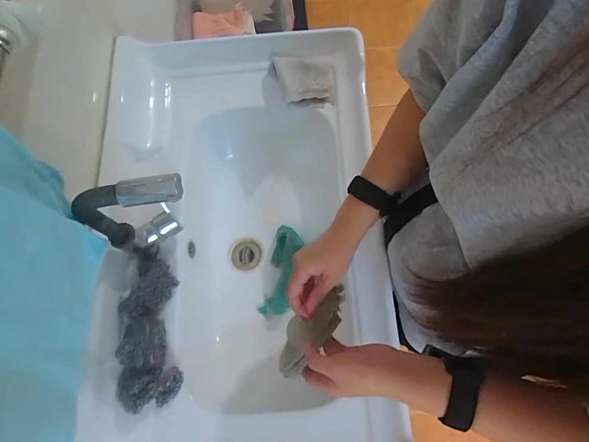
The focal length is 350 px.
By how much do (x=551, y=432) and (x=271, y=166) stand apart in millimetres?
577

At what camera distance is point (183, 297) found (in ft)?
2.171

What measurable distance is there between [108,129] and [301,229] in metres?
0.404

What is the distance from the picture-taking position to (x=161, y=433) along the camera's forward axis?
0.516m

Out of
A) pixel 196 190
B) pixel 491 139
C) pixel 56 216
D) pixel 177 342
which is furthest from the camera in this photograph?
pixel 196 190

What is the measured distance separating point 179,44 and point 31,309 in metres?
0.539

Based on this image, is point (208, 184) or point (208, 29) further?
point (208, 29)

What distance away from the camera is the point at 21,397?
0.973 feet

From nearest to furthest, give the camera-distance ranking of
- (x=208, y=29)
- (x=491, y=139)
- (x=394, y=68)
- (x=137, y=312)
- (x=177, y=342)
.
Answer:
1. (x=491, y=139)
2. (x=137, y=312)
3. (x=177, y=342)
4. (x=208, y=29)
5. (x=394, y=68)

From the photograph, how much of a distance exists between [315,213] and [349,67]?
29.2cm

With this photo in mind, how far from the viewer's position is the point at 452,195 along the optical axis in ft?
0.943

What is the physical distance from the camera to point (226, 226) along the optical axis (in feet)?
2.373

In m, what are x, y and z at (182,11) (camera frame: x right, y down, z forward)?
(-0.325, -0.608, 1.009)

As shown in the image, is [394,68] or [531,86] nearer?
[531,86]

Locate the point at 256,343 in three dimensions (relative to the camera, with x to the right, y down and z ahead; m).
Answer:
(-0.071, 0.228, 0.646)

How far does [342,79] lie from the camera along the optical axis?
66.3cm

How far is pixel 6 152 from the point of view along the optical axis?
0.300m

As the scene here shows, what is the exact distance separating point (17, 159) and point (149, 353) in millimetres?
315

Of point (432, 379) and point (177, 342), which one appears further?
point (177, 342)

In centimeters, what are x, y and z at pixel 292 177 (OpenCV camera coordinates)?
(-0.3, -9.1, 72.3)

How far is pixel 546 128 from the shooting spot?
21.6 cm

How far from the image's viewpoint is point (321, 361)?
1.260 ft

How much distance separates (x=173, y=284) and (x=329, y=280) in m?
0.284
